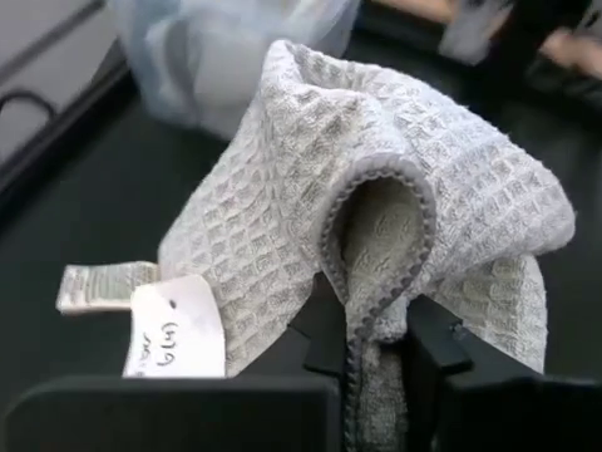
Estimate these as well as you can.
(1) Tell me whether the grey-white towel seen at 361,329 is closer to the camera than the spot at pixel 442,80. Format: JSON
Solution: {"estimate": true}
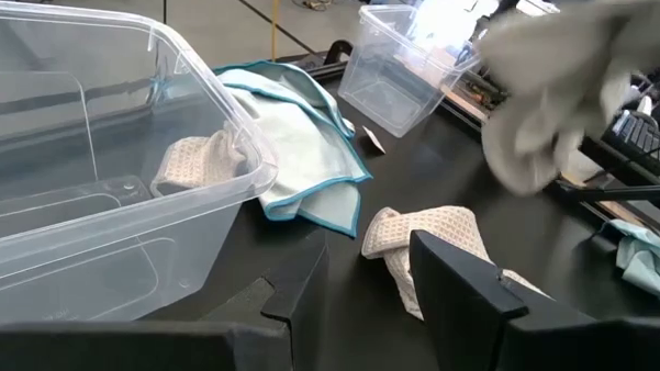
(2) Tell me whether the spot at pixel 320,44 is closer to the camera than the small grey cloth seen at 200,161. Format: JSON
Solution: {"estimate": false}
